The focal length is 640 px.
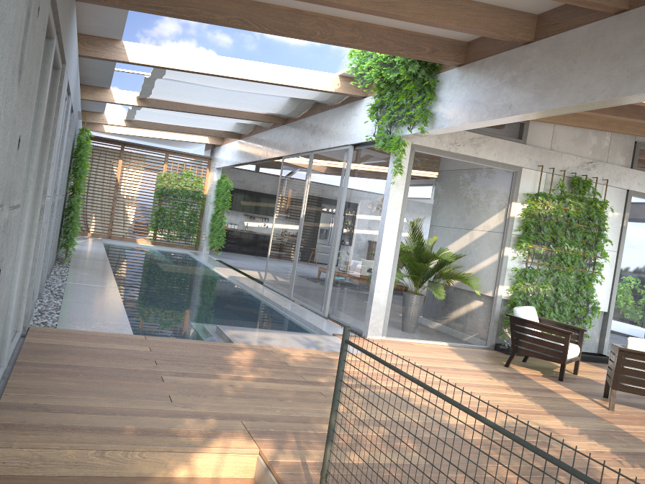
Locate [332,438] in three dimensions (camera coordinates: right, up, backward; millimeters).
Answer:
(46, -941, -3068)

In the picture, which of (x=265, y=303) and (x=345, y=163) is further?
(x=265, y=303)

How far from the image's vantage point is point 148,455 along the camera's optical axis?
3581mm

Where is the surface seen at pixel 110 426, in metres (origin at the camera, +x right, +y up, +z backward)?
(-1.26, -1.10, -3.80)

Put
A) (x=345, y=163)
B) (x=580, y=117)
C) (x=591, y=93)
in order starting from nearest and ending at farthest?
(x=591, y=93)
(x=580, y=117)
(x=345, y=163)

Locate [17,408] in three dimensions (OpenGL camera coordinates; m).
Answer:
(-1.85, -1.00, -3.84)

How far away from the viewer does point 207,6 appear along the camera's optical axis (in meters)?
6.16

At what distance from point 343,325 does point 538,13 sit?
513 cm

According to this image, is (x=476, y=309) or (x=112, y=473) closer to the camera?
(x=112, y=473)

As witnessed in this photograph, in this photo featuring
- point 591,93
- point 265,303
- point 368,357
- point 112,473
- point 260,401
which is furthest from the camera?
point 265,303

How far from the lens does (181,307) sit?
9.20 m

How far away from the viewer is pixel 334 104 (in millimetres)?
10940

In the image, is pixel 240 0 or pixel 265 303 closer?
pixel 240 0

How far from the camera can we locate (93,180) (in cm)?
1987

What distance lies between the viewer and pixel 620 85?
4995 millimetres

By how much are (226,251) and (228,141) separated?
196 inches

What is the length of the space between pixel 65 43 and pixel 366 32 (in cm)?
307

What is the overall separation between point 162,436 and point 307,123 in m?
9.01

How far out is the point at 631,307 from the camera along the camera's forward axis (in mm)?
10157

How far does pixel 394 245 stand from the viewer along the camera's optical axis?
855 centimetres

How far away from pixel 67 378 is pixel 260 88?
6577 mm

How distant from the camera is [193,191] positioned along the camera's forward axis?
20792mm

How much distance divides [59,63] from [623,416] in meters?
6.12
